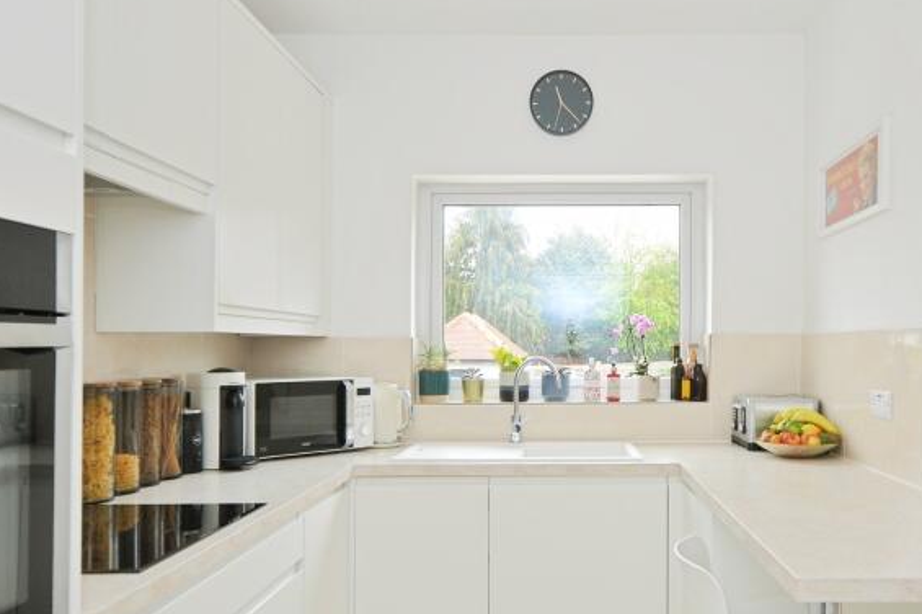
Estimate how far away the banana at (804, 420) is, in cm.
262.0
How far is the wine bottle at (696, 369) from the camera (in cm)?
311.0
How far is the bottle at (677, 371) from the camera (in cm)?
311.9
